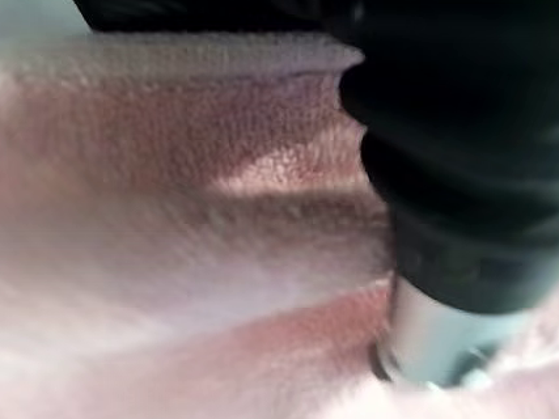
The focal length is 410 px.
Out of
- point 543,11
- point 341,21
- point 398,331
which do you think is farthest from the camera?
point 398,331

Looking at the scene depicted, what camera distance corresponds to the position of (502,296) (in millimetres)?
95

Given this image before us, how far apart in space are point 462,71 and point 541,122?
0.049 feet

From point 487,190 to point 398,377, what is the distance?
6.8 centimetres

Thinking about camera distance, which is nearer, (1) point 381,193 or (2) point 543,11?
(2) point 543,11

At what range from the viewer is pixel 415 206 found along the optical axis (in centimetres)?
8.6

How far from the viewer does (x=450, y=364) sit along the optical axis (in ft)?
0.395

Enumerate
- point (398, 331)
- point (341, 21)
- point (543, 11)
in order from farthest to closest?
point (398, 331) → point (341, 21) → point (543, 11)

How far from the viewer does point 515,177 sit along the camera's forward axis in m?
0.073

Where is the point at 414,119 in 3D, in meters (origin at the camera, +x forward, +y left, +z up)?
(0.079, -0.026, 0.017)

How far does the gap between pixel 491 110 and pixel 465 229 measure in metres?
0.024

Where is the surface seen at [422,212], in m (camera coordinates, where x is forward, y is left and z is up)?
(0.086, -0.030, -0.001)

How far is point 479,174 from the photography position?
7.7cm

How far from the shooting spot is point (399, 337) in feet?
0.397

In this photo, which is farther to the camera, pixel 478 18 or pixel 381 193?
pixel 381 193

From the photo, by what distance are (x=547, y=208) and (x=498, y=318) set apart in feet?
0.129

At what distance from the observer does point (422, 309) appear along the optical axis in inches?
4.32

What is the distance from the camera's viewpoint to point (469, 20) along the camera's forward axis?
2.44 inches

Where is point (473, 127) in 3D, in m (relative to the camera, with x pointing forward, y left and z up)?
(0.073, -0.034, 0.014)

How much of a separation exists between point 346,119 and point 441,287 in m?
0.049

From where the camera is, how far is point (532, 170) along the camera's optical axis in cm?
7.1

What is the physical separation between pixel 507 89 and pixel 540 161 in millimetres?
14
